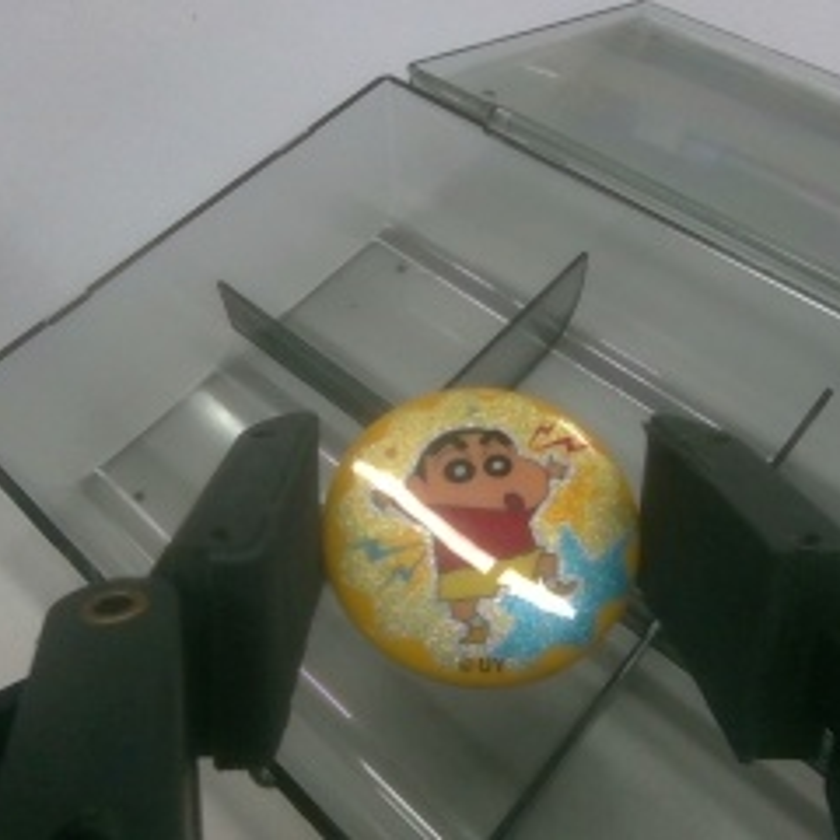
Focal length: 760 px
<question>check: width of the round badge < 1 inch? (yes/no)</question>
<answer>no</answer>
<question>What's the z-distance of the round badge from the camera? Use inches.</question>
<answer>3.5</answer>
